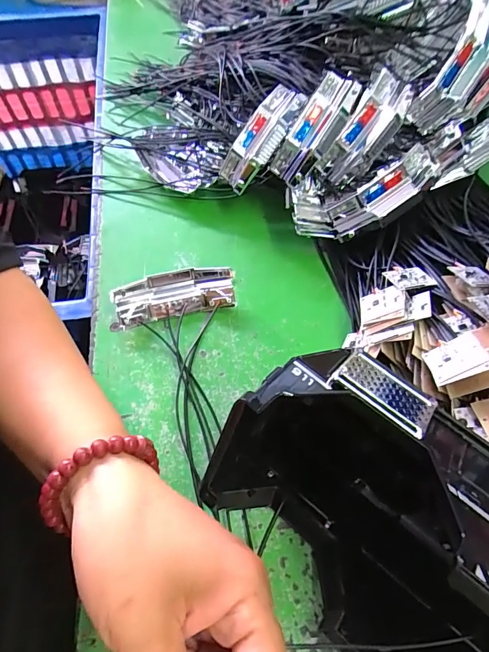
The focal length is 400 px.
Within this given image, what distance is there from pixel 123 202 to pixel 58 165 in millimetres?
602

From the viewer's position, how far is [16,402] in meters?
0.205

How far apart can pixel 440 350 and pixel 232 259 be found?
0.194 metres

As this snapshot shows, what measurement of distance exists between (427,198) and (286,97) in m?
0.157

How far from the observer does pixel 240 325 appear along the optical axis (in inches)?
13.29

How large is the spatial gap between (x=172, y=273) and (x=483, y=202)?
28.0 centimetres

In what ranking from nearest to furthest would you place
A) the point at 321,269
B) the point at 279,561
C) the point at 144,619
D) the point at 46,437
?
the point at 144,619, the point at 46,437, the point at 279,561, the point at 321,269

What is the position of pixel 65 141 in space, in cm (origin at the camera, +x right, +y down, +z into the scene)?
(-38.2, -39.4, 85.7)

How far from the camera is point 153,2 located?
670 millimetres

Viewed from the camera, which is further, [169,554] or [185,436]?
[185,436]

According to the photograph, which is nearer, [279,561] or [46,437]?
[46,437]

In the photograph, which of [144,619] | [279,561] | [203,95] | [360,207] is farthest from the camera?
[203,95]

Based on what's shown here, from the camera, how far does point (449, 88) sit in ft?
1.087

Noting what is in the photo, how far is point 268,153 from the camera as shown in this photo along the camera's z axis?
355mm

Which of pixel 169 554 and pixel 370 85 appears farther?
pixel 370 85

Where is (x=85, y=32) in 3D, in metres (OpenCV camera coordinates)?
(-0.280, -0.516, 0.707)

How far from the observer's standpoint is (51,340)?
9.59 inches

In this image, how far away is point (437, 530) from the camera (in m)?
0.243

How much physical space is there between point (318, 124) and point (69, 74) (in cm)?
67.0

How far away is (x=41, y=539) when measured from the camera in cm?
25.3

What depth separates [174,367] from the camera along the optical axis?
0.318 meters

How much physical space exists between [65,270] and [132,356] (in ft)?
1.525

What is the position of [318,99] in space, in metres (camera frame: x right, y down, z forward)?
(0.062, -0.190, 0.337)
